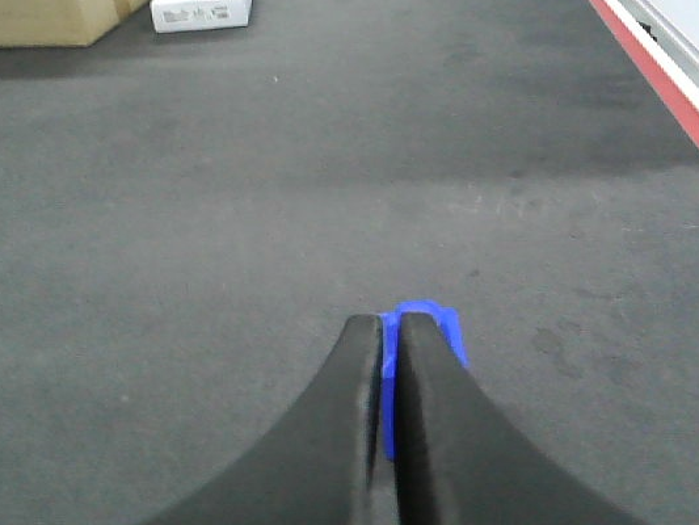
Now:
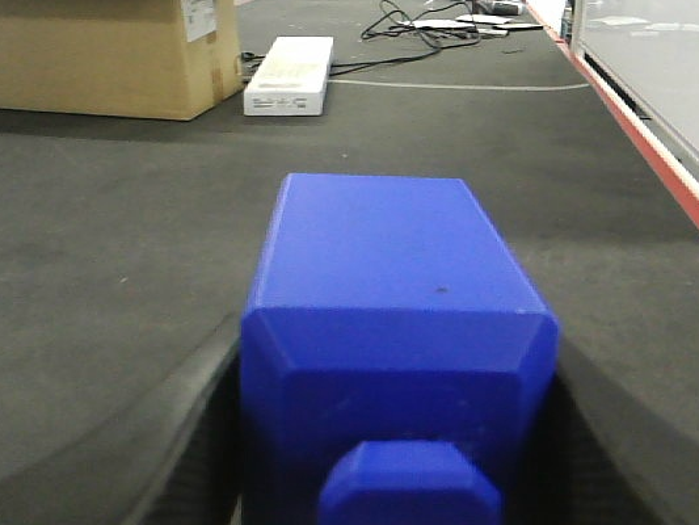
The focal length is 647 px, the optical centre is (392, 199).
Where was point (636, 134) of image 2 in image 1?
[616, 21]
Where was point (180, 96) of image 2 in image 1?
[72, 16]
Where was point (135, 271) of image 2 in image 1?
[7, 272]
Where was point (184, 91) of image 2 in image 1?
[75, 10]
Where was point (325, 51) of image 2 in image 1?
out of view
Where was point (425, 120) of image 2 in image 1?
[371, 22]
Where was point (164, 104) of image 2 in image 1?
[54, 28]
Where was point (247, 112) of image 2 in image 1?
[158, 28]
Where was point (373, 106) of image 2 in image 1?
[309, 9]
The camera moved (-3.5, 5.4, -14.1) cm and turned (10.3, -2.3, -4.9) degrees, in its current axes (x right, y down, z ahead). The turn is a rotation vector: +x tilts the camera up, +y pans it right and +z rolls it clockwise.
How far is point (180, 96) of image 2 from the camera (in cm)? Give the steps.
Match in image 1: (72, 16)
Lens distortion: small
Without the rotation = (72, 16) rotated by (-10.3, 2.3, 4.9) degrees = (126, 115)
Shift in x = 126 − 180 = -54 px
Pixels from centre = 126 − 392 = -266 px
Depth = (focal length × move right − pixels from centre × move ahead) ÷ shift = (647 × (-3.5) − (-266) × (-14.1)) ÷ (-54) = (-2264.5 − 3750.6) ÷ (-54) = -6015.1 ÷ (-54) = 111.4 cm
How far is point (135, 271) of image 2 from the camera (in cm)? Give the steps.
Match in image 1: (7, 272)
Lens distortion: small
Without the rotation = (7, 272) rotated by (-10.3, 2.3, 4.9) degrees = (20, 357)
Shift in x = 20 − 135 = -115 px
Pixels from centre = 20 − 392 = -372 px
Depth = (focal length × move right − pixels from centre × move ahead) ÷ shift = (647 × (-3.5) − (-372) × (-14.1)) ÷ (-115) = (-2264.5 − 5245.2) ÷ (-115) = -7509.7 ÷ (-115) = 65.3 cm
